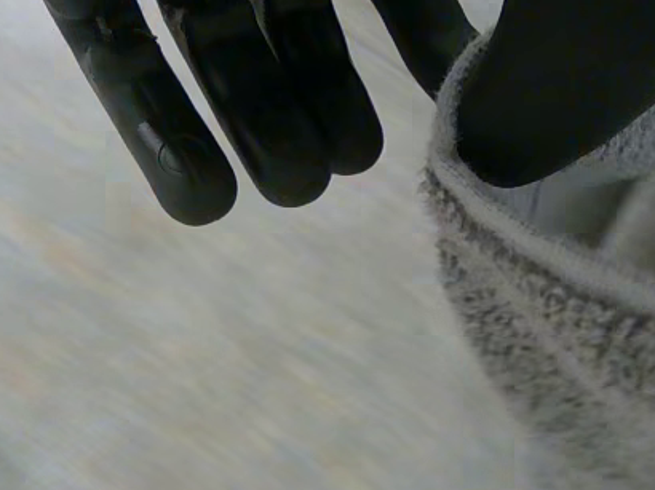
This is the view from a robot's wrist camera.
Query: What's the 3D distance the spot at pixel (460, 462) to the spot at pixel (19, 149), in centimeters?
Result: 43.8 cm.
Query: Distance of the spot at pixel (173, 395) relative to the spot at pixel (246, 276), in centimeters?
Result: 10.7 cm.
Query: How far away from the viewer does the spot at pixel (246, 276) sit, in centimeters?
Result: 51.6 cm.
